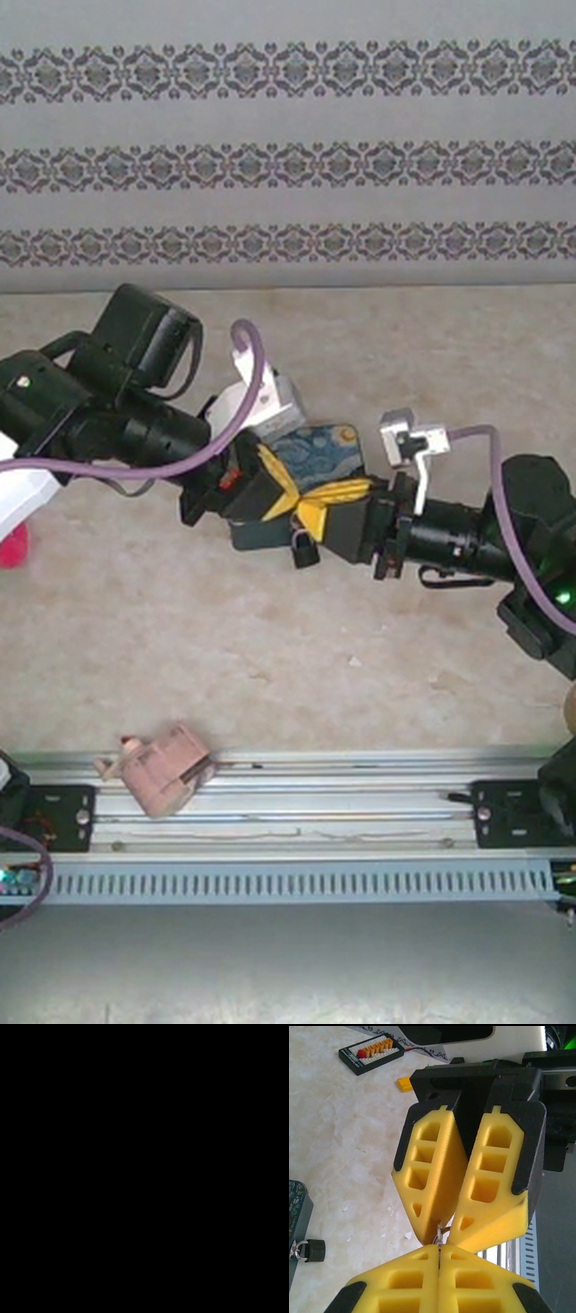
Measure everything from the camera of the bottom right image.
Input: At what distance from the camera does the thin metal key located at (440, 1234) appear?
Output: Roughly 10.9 cm.
Input: distance from the thin metal key located at (440, 1234) to the tiny dark padlock located at (309, 1250)?
Output: Roughly 29.7 cm.
Input: The surface at (354, 1127) and the surface at (383, 1110): distance?
Output: Roughly 7.5 cm.
Input: If I'm looking through this camera, how far away is the tiny dark padlock located at (309, 1250)?
Output: Roughly 33.1 cm.
Input: Tell me the distance from the viewpoint to the surface at (354, 1127).
Output: Roughly 46.8 cm.
Input: In this picture, how far from the camera is the surface at (447, 1179)?
Output: Roughly 11.4 cm.
